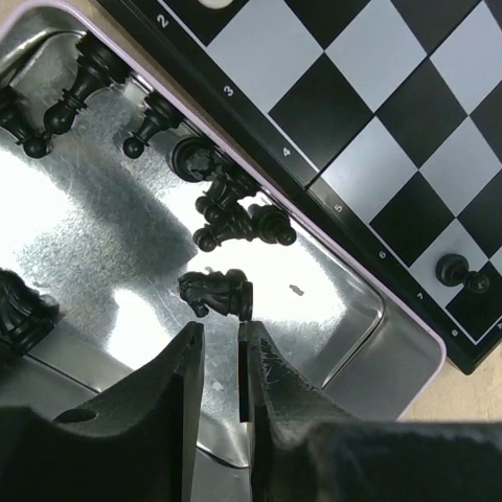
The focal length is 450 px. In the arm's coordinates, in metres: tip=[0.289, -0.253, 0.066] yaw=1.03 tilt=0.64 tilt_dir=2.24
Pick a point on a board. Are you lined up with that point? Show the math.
Board: pixel (434, 119)
Where the gripper would land if it went straight down: (206, 293)
Gap right in the image: about 0.096 m
Gap up in the image: about 0.072 m
Image right, in the arm's axes = (cos(yaw), sin(yaw)) = (cos(1.03), sin(1.03)) = (0.515, 0.857)
Image up, in the arm's axes = (-sin(yaw), cos(yaw)) = (-0.857, 0.515)
Move = gap right * image right + gap up * image up = 0.096 * (0.515, 0.857) + 0.072 * (-0.857, 0.515) = (-0.012, 0.119) m
Goal = tip + move = (0.289, -0.253) + (-0.012, 0.119) = (0.277, -0.134) m
Distance to move = sqrt((-0.012)^2 + 0.119^2) = 0.120 m
Lined up (within 0.02 m)? 0.120 >= 0.02, so no
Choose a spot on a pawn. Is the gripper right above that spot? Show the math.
Pawn: pixel (162, 117)
Where the gripper would land if it went straight down: (206, 293)
Gap right in the image: about -0.016 m
Gap up in the image: about 0.070 m
Image right, in the arm's axes = (cos(yaw), sin(yaw)) = (cos(1.03), sin(1.03)) = (0.515, 0.857)
Image up, in the arm's axes = (-sin(yaw), cos(yaw)) = (-0.857, 0.515)
Move = gap right * image right + gap up * image up = -0.016 * (0.515, 0.857) + 0.070 * (-0.857, 0.515) = (-0.068, 0.022) m
Goal = tip + move = (0.289, -0.253) + (-0.068, 0.022) = (0.221, -0.231) m
Distance to move = sqrt((-0.068)^2 + 0.022^2) = 0.071 m
Lined up (within 0.02 m)? 0.071 >= 0.02, so no
